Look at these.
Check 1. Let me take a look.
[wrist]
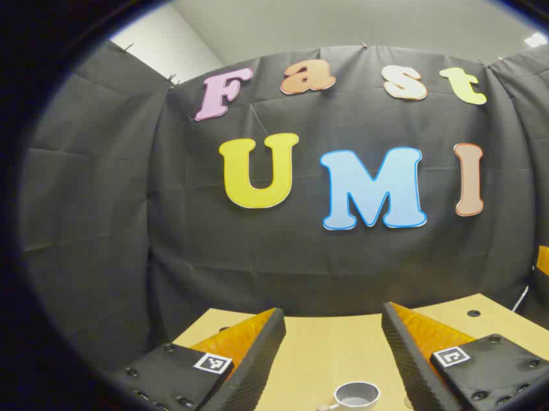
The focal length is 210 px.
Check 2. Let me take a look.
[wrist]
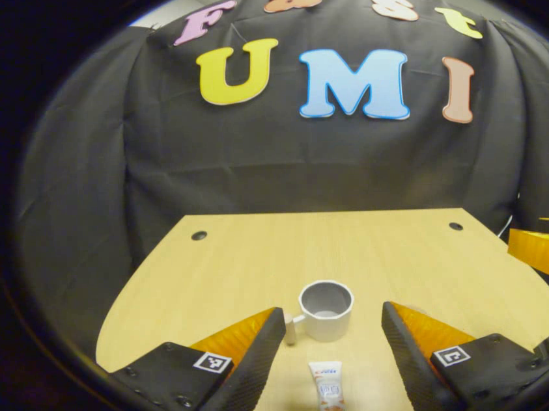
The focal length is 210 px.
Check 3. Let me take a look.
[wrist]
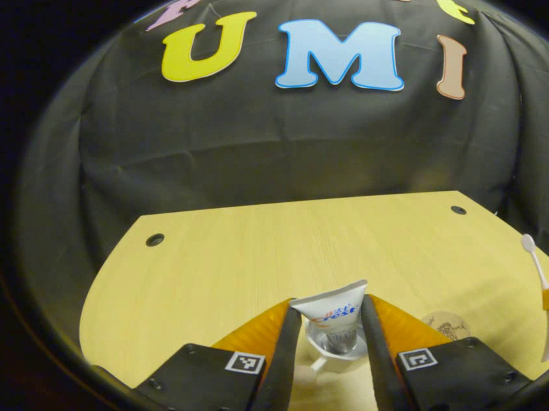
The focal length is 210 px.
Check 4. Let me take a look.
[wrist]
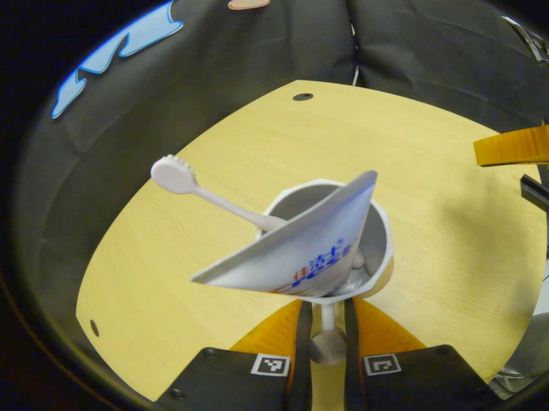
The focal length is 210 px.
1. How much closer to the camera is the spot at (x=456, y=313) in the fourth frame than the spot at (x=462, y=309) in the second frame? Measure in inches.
3.6 in.
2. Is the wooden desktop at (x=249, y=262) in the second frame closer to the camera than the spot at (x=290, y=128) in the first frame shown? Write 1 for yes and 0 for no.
1
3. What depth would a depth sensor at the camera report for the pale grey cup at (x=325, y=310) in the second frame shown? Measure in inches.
Approximately 11.4 in.
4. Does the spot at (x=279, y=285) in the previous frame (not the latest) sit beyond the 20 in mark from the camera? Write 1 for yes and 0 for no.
0
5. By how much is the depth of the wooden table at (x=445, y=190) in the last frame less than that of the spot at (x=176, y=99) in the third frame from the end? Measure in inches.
15.3 in.
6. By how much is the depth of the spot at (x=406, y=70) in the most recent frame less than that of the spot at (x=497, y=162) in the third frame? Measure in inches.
5.2 in.
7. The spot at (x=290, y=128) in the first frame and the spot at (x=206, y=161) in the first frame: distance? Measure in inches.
Approximately 12.8 in.
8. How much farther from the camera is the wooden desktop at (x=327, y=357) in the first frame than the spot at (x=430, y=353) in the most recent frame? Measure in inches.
12.3 in.
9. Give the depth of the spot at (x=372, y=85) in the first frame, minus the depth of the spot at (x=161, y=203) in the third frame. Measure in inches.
-6.3 in.
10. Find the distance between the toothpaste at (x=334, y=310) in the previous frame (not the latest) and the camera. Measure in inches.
Approximately 4.4 in.
